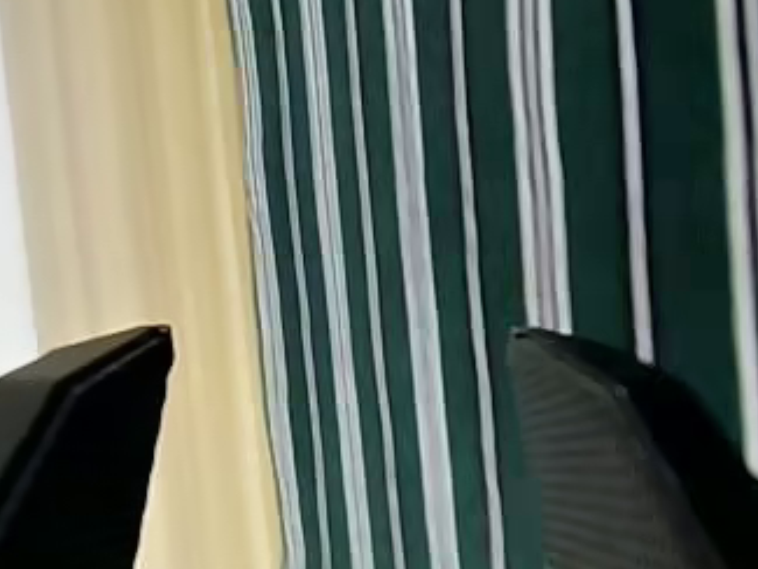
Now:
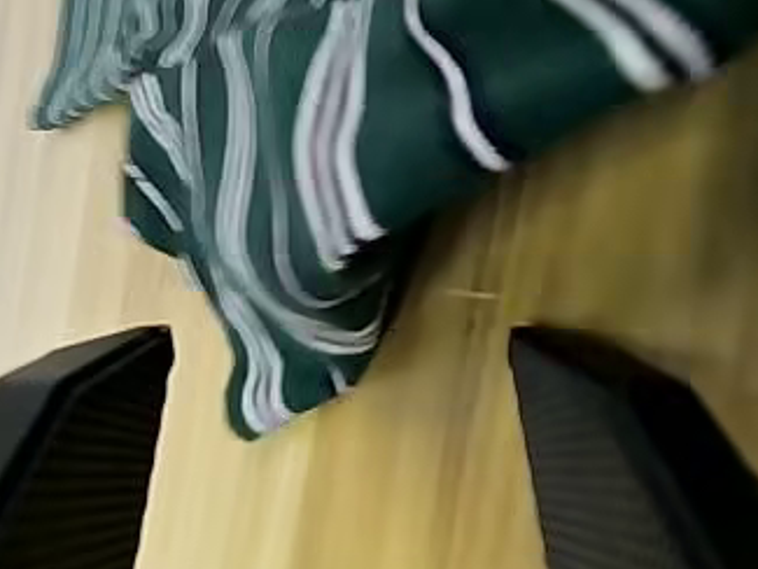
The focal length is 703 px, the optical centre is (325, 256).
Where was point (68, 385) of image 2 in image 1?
on the gripper
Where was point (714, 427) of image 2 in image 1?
on the gripper
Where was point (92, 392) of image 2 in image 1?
on the gripper
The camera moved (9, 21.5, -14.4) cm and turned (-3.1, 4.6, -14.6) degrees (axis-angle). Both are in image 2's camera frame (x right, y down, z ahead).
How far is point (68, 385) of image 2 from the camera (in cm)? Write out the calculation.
Same point in image 1: it moves with the camera, so can't triangulate
Depth ≈ 7.2 cm
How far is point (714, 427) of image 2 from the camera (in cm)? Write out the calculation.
Same point in image 1: it moves with the camera, so can't triangulate
Depth ≈ 6.6 cm
